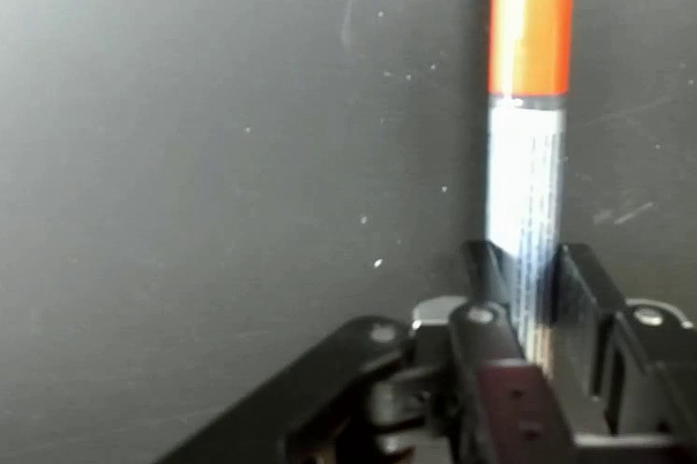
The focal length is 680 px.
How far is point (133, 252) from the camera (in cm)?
19.4
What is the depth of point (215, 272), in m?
0.196
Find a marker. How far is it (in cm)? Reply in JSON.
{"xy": [527, 127], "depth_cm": 15.7}
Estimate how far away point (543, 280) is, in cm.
16.8
